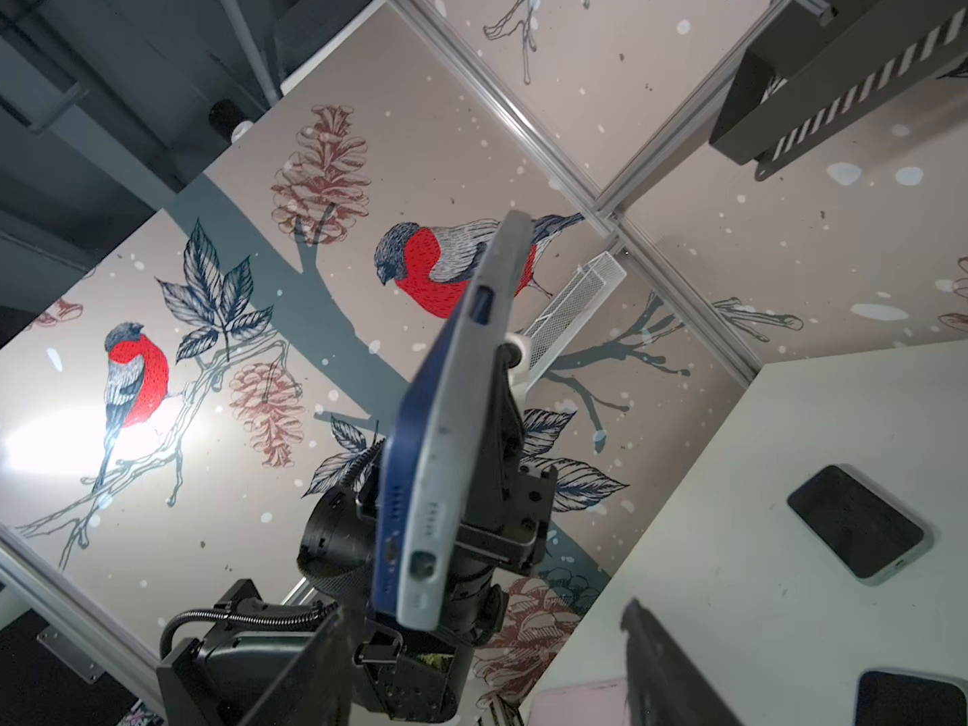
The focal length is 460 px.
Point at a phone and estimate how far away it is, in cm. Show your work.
Pixel: (863, 527)
Edges: (816, 474), (902, 566)
Span in the image = √((902 − 816)² + (566 − 474)²) = 126 px
Actual span ≈ 13.7 cm
Distance from the camera = focal length × actual span ÷ span in the image = 460 × 13.7 ÷ 126 = 50.0 cm
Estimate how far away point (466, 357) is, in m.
0.112
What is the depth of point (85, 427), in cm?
70.3
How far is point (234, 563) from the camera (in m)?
0.729
